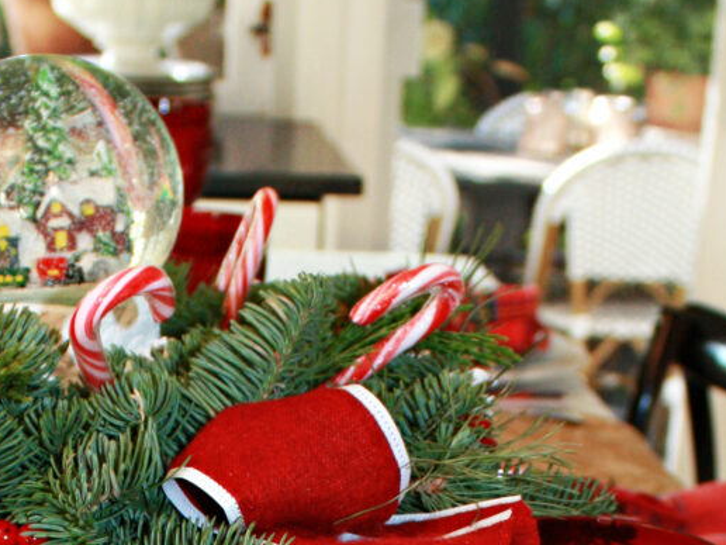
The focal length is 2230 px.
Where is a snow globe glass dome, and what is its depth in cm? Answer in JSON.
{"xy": [42, 179], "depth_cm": 83.5}
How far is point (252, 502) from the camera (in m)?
0.702
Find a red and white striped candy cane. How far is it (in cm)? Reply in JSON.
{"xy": [245, 251], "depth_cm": 84.4}
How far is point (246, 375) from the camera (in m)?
0.750
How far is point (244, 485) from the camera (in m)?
0.701
